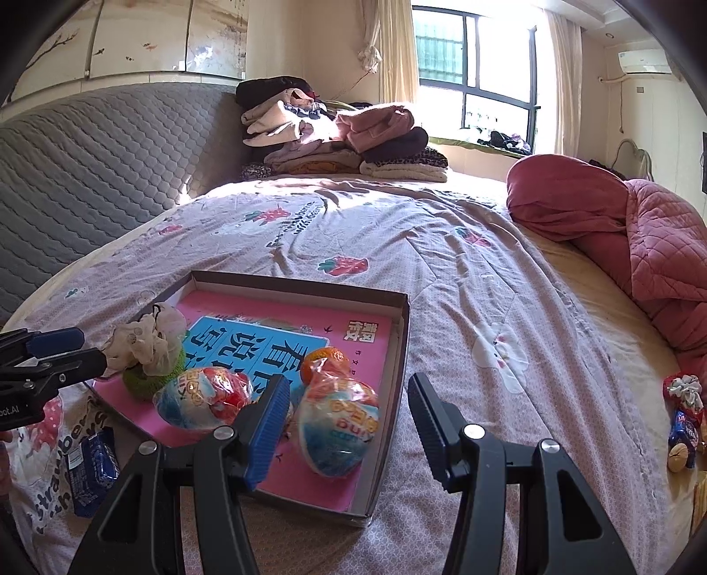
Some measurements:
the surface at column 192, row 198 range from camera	91.8 cm
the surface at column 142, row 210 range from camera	69.2 cm
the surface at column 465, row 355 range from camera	25.1 cm
